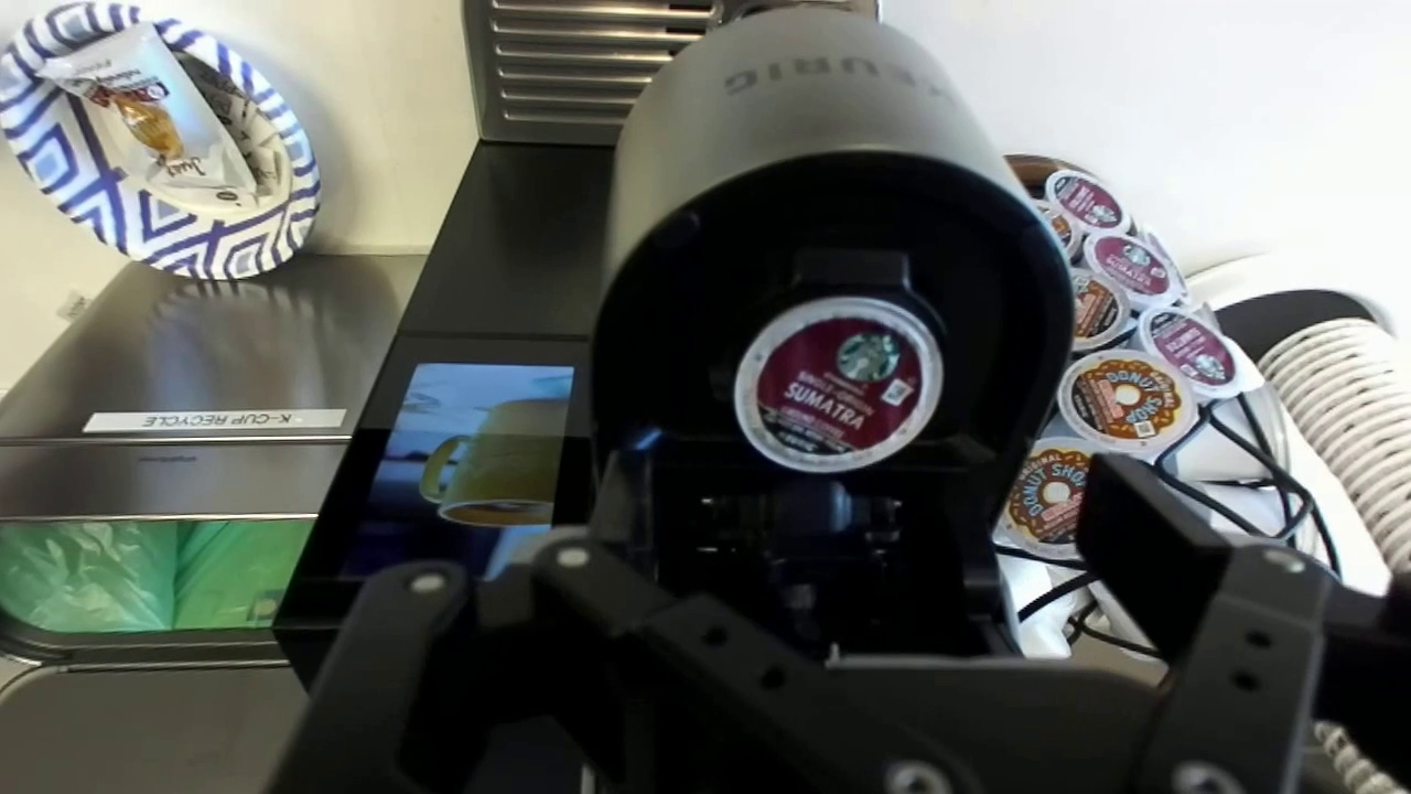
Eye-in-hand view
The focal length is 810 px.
Does the coffee pod located at 838,385 stretch wider than 10cm? -> no
Let me know the depth of the coffeemaker chamber located at 695,321. -> 19.5cm
The coffee pod located at 838,385 is how far from the camera? -> 19.7cm
